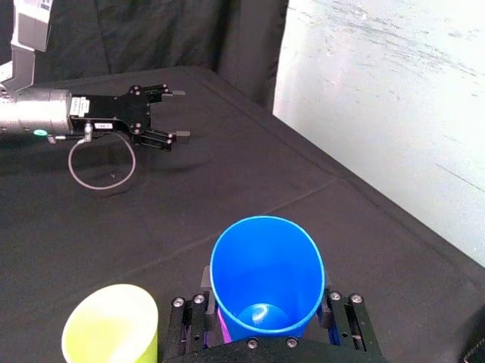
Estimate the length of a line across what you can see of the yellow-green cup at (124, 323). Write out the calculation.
Physical span ~ 6.3 cm
Opposite edges: (66, 323), (157, 323)
Span in the image = 157 - 66 = 91 px
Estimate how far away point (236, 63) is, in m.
0.871
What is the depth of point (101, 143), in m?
0.522
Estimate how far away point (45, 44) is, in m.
0.279
